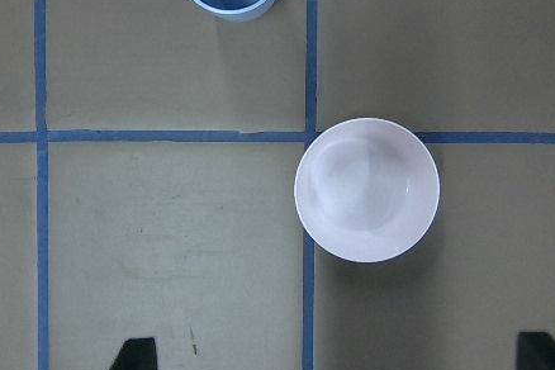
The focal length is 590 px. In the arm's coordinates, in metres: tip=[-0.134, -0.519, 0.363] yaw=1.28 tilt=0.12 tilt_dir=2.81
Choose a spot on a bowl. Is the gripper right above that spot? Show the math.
Bowl: pixel (369, 189)
Going straight down, the gripper lands at: (304, 206)
Offset right in the image ≈ 0.059 m
Offset up in the image ≈ 0.010 m
Image right, in the arm's axes = (cos(yaw), sin(yaw)) = (cos(1.28), sin(1.28)) = (0.287, 0.958)
Image up, in the arm's axes = (-sin(yaw), cos(yaw)) = (-0.958, 0.287)
Move = offset right * image right + offset up * image up = 0.059 * (0.287, 0.958) + 0.010 * (-0.958, 0.287) = (0.007, 0.059) m
Target = tip + move = (-0.134, -0.519) + (0.007, 0.059) = (-0.127, -0.460) m
Distance to move = sqrt(0.007^2 + 0.059^2) = 0.059 m
Lined up (within 0.02 m)? 0.059 >= 0.02, so no
